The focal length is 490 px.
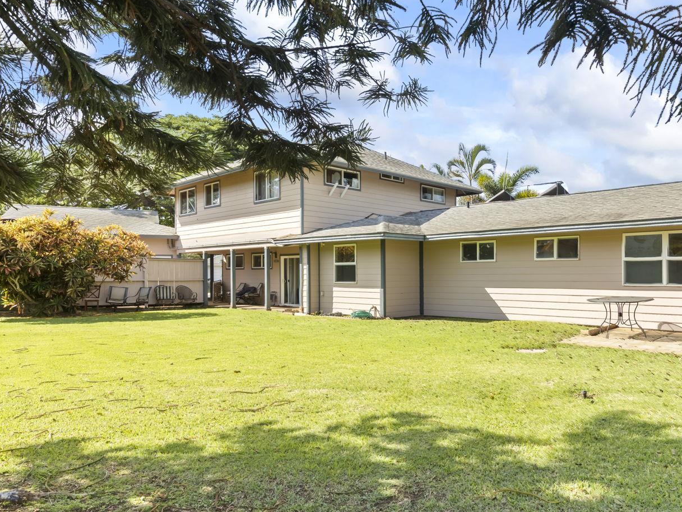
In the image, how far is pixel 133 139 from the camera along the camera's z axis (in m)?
3.80

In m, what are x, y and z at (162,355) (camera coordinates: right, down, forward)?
(-2.86, 1.68, 8.74)

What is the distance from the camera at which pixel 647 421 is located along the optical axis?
412 cm

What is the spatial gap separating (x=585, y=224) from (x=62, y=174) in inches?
408

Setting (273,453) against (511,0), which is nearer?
(511,0)

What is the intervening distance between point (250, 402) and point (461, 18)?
4389 millimetres

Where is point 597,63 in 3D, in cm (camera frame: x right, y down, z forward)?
(97, -73, 175)

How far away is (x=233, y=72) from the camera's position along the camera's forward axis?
141 inches

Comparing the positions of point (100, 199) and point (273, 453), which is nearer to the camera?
point (273, 453)

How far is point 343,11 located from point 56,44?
1607 millimetres

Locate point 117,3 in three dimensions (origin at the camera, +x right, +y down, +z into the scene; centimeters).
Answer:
(-133, -154, 338)

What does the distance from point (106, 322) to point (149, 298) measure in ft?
19.8

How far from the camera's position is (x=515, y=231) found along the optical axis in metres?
12.3

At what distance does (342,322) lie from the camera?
13.7 meters

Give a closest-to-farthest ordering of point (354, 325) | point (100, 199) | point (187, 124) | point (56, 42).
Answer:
point (56, 42)
point (100, 199)
point (354, 325)
point (187, 124)

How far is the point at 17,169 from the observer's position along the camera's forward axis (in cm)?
376

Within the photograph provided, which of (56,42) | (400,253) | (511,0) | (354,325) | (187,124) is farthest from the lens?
(187,124)

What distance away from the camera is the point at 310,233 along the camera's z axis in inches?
648

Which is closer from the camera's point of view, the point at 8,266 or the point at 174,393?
the point at 174,393

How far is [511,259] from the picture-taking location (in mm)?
13232

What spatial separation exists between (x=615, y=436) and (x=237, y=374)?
4.82 metres

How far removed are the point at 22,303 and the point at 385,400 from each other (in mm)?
15222

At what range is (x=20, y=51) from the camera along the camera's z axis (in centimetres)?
369
